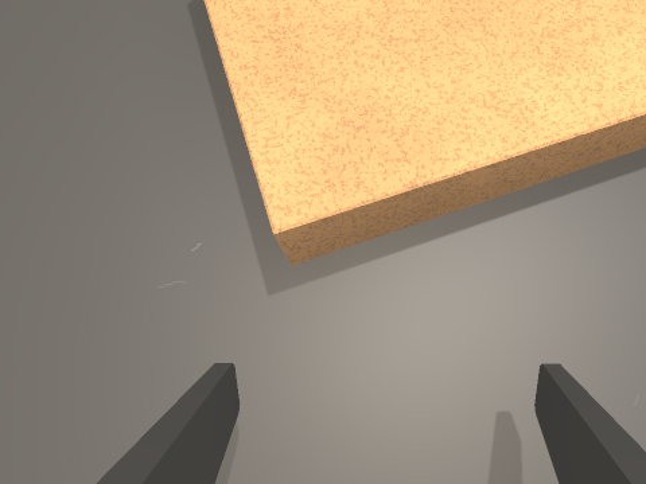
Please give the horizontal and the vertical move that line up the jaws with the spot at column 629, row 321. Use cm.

right: 7.9 / up: 0.1

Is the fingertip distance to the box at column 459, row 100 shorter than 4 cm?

no

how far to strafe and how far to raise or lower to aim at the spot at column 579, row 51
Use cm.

right: 6.4 / up: 8.4

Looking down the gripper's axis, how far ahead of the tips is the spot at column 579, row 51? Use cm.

6.6

